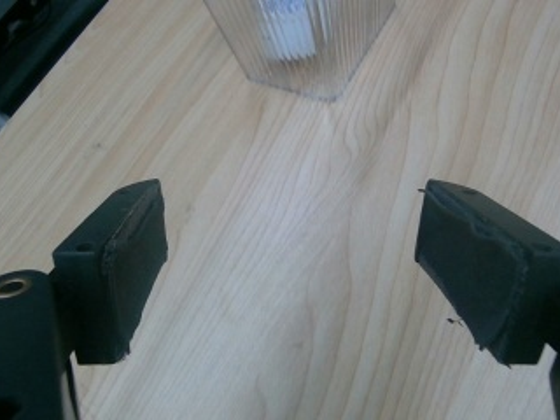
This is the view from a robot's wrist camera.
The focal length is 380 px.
Find the depth of point (284, 111). Measure in mm.
Answer: 269 millimetres
what's the real distance the box seen at (300, 42) to point (429, 156)
Measure in mm.
Answer: 101 millimetres
Distance of point (261, 258) relative to point (284, 111)? Measure in mm.
Answer: 108 millimetres
The box seen at (300, 42) and point (499, 298): which of them is farther from the lens?
Answer: The box seen at (300, 42)
Which one is more distant from the lens: point (116, 121) or point (366, 167)?
Answer: Point (116, 121)
